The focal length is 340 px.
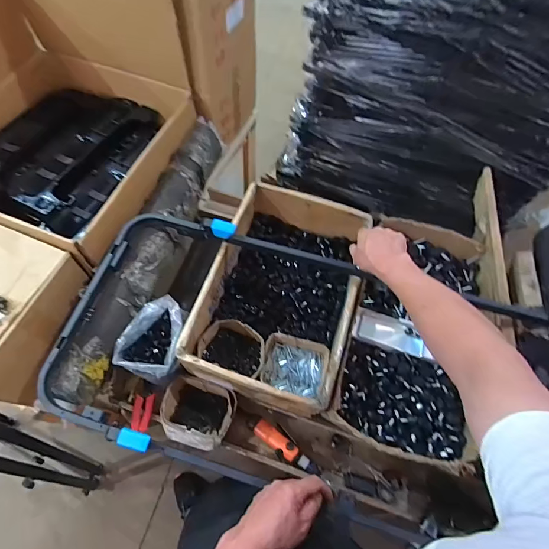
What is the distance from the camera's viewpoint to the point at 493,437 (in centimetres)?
33.6

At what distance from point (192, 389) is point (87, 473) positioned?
0.733 m

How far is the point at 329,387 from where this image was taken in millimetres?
713

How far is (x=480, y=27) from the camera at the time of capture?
1131mm

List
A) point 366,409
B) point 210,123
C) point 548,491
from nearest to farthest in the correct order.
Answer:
point 548,491
point 366,409
point 210,123

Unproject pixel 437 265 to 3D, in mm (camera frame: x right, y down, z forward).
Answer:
(458, -22, 999)

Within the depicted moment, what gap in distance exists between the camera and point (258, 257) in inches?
40.28

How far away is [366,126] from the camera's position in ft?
5.153

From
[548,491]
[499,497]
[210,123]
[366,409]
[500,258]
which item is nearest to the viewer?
[548,491]

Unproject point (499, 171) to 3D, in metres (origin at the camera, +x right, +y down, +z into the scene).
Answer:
(0.927, -0.424, 1.491)

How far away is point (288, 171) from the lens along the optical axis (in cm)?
193.7

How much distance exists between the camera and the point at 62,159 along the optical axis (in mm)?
967

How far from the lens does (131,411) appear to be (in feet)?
2.777

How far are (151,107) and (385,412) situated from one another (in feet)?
3.759

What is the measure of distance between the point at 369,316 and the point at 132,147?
2.888ft

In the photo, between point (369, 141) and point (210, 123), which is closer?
point (210, 123)

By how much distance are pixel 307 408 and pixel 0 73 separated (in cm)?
123.6

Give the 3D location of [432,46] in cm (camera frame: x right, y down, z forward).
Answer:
(51.8, -75.1, 119.5)

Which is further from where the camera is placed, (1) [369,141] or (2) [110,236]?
(1) [369,141]

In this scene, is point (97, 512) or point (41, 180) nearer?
point (41, 180)

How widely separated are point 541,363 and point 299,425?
552mm

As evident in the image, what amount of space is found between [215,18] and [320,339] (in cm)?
87.1

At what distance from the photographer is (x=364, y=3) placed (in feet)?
3.884
